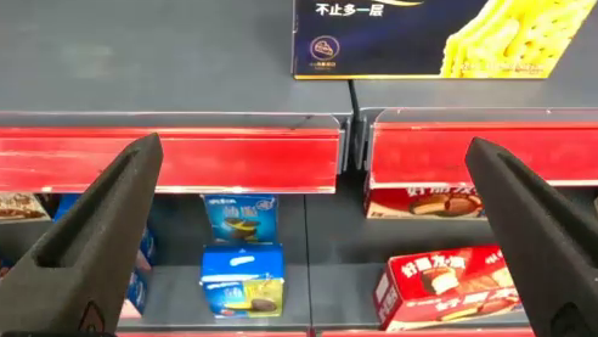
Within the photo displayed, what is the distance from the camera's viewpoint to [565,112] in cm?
23.3

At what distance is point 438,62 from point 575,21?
0.240 feet

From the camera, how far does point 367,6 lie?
208mm

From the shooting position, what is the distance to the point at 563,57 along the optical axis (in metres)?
0.264

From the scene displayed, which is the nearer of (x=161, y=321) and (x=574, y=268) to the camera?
(x=574, y=268)

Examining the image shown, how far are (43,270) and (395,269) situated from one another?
463 millimetres

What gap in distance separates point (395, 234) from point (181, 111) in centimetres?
49.4

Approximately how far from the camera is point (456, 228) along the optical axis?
0.652m

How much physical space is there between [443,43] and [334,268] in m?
0.443

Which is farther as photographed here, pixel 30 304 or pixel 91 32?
pixel 91 32

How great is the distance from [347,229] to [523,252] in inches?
21.88

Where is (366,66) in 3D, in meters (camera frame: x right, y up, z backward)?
(0.040, 0.061, -0.238)

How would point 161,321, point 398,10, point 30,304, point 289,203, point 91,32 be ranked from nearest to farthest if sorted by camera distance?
point 30,304 < point 398,10 < point 91,32 < point 161,321 < point 289,203

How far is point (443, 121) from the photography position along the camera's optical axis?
0.233m

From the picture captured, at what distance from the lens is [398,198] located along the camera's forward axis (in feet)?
2.044

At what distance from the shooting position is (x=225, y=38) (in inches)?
10.59

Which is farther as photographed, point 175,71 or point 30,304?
point 175,71

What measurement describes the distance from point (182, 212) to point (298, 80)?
47.1 centimetres

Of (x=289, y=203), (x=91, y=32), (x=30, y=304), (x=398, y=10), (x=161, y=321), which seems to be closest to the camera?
(x=30, y=304)

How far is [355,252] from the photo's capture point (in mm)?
624

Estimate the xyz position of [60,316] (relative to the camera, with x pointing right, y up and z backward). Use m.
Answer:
(-0.041, -0.025, -0.067)

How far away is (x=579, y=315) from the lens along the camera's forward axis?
0.078 metres

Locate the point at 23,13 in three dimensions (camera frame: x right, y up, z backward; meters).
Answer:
(-0.202, 0.113, -0.281)
